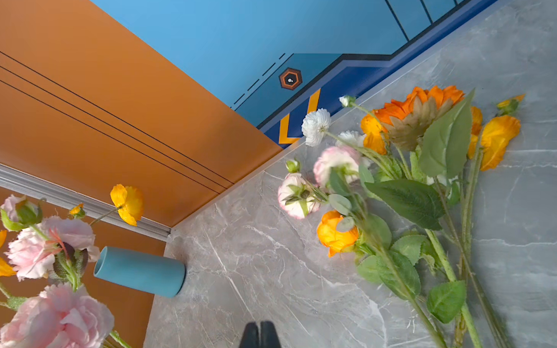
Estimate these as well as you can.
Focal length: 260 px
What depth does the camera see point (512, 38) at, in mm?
I'd estimate 369 mm.
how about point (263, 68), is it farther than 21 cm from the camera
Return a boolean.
True
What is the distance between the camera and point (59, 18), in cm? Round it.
It's 42 cm away.
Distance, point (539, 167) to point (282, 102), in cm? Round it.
Straight line: 40 cm.
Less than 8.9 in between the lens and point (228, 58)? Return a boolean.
False
